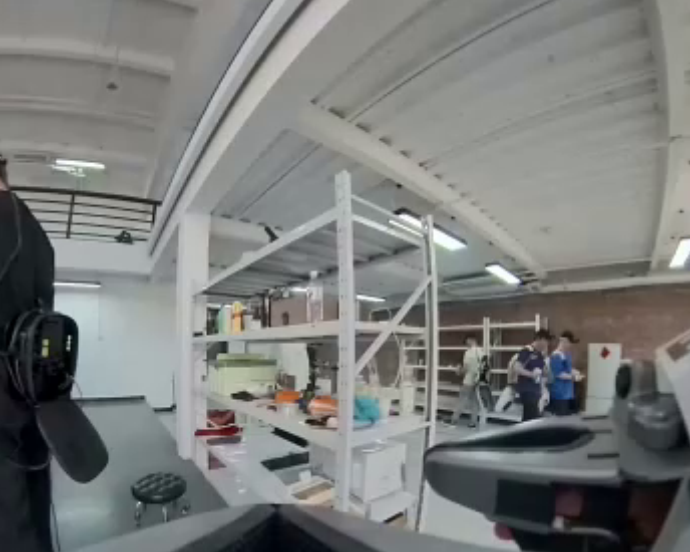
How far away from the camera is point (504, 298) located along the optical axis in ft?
18.807

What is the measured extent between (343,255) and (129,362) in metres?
5.138

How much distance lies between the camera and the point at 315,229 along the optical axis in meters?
1.229

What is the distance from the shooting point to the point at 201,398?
2239mm

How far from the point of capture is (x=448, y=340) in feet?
18.540

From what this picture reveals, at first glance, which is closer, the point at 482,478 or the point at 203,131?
the point at 482,478

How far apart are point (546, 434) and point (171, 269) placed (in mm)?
5058

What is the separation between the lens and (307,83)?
4.777 ft

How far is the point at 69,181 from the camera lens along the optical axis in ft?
16.460

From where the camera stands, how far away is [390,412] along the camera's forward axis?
1.315 m

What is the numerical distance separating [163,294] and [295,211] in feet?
11.105

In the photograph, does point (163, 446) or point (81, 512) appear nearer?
point (81, 512)

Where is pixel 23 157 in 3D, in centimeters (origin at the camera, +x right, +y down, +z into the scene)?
(-630.9, -301.9, 420.4)

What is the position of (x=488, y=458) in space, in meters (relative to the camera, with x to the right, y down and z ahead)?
(0.073, 0.082, 0.126)

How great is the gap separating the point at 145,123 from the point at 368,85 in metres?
5.189

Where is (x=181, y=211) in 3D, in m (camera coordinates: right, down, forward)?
(-1.464, -0.658, 2.584)

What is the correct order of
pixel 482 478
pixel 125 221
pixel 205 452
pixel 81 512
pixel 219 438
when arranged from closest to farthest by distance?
1. pixel 482 478
2. pixel 81 512
3. pixel 219 438
4. pixel 205 452
5. pixel 125 221

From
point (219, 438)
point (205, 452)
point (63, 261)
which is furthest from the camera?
point (63, 261)

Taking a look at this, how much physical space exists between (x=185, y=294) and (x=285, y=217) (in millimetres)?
1494

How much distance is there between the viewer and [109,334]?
4.149m

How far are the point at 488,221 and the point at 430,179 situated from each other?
1218 mm

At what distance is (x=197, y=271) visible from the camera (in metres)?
2.474

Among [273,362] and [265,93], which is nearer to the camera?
[265,93]
